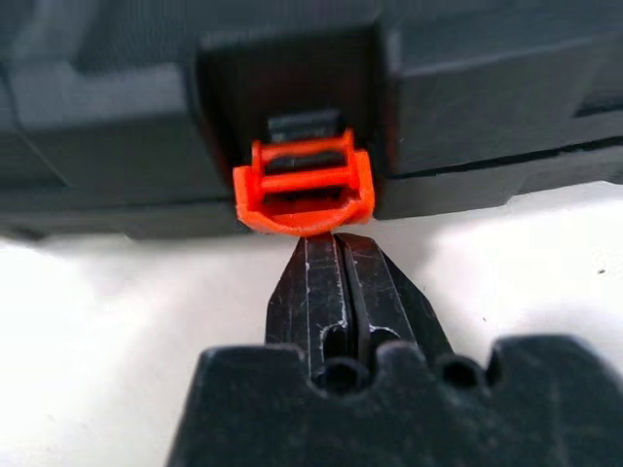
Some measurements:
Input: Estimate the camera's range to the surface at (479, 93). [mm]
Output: 64
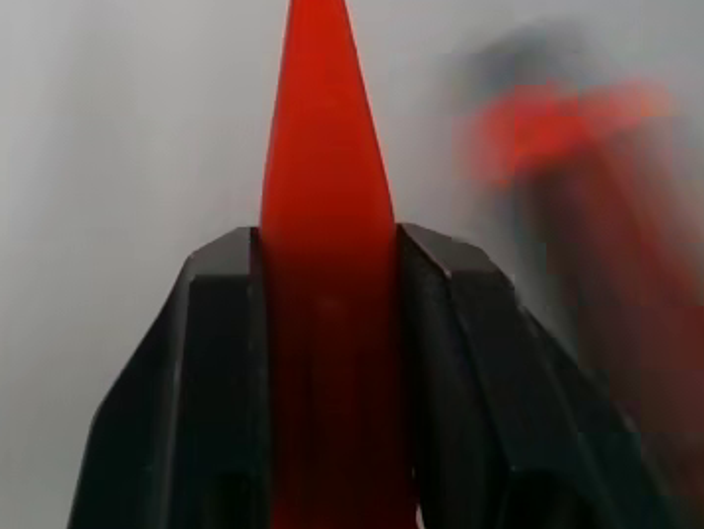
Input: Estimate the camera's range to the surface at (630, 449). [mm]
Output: 66
